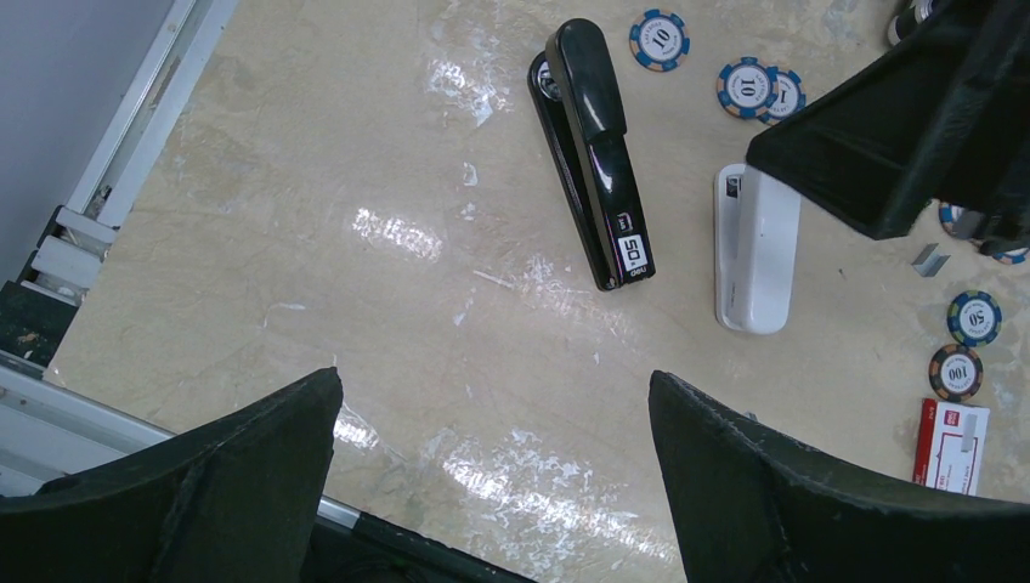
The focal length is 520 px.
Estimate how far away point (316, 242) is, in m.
0.31
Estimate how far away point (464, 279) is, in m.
0.32
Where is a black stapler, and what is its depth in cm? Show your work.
Pixel: (573, 88)
Endpoints: (557, 32), (635, 281)
Apparent size = sqrt((635 - 557)^2 + (281 - 32)^2) = 261 px
Physical size: about 13.9 cm
Depth = focal length * physical size / apparent size = 520 * 13.9 / 261 = 27.7 cm
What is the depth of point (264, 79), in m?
0.31
